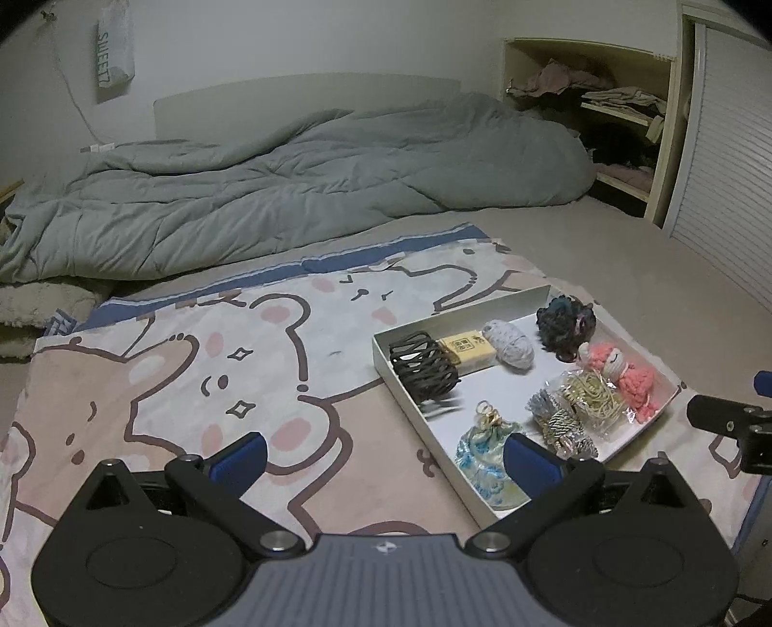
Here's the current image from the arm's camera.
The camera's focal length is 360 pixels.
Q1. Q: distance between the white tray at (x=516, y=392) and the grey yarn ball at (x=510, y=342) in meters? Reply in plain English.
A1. The segment joining the white tray at (x=516, y=392) and the grey yarn ball at (x=510, y=342) has a length of 0.065m.

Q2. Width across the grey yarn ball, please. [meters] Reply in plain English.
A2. The real width of the grey yarn ball is roughly 0.046m.

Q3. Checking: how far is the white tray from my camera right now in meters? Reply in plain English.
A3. In this image, the depth of the white tray is roughly 0.428m.

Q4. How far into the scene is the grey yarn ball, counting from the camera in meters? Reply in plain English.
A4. The camera sees the grey yarn ball at a depth of 0.444m.

